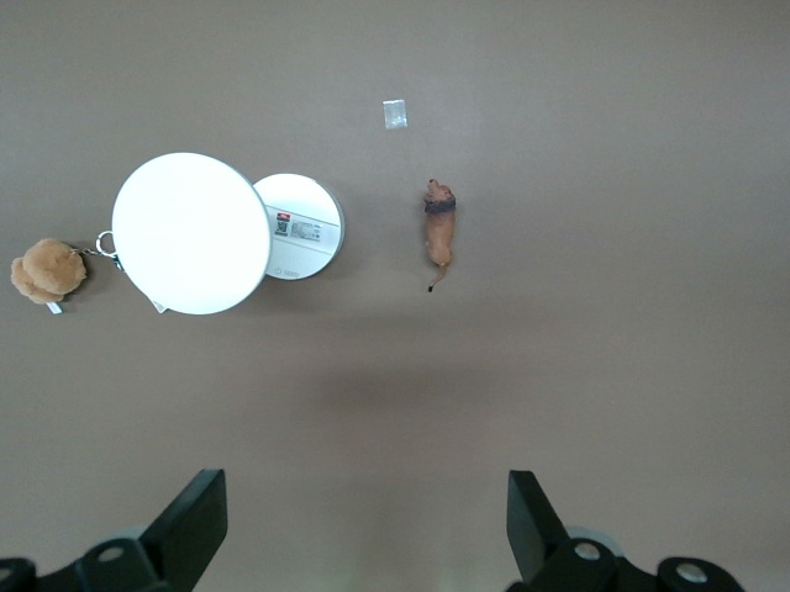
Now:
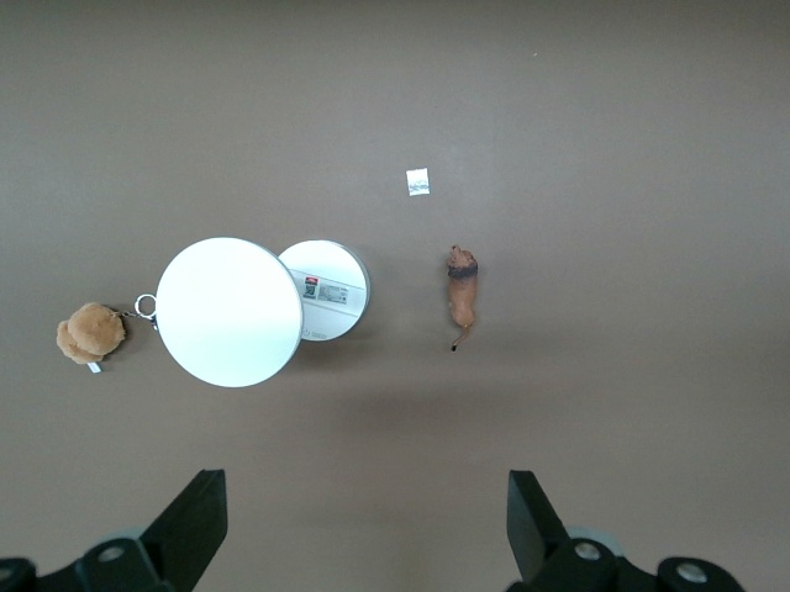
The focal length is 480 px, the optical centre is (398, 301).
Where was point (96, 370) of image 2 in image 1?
[57, 311]
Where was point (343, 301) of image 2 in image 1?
[317, 238]
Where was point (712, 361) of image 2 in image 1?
[685, 304]
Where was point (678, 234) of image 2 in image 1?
[658, 175]
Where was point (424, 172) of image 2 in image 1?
[401, 104]
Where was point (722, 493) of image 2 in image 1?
[687, 432]
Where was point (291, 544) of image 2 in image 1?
[266, 486]
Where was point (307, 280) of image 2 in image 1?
[279, 216]
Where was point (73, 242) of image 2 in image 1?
[24, 173]
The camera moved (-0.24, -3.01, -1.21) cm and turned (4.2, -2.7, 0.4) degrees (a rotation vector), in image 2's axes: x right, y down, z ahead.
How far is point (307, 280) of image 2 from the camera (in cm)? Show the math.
Same point in image 1: (279, 216)
Lens distortion: small
Without the rotation = (279, 216) rotated by (-4.2, 2.7, -0.4) degrees = (303, 253)
Parallax in y = 253 - 280 = -27 px
Pixels from centre = 253 - 301 = -48 px
Depth = (focal length * move down - pixels from centre * move ahead) / parallax = (480 * (-3.01) - (-48) * (-1.21)) / (-27) = (-1444.8 - 58.08) / (-27) = -1502.88 / (-27) = 55.7 cm
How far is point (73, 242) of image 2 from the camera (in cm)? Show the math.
Same point in image 1: (24, 173)
Lens distortion: small
Without the rotation = (24, 173) rotated by (-4.2, 2.7, -0.4) degrees = (64, 216)
Parallax in y = 216 - 242 = -26 px
Pixels from centre = 216 - 301 = -85 px
Depth = (focal length * move down - pixels from centre * move ahead) / parallax = (480 * (-3.01) - (-85) * (-1.21)) / (-26) = (-1444.8 - 102.85) / (-26) = -1547.65 / (-26) = 59.5 cm
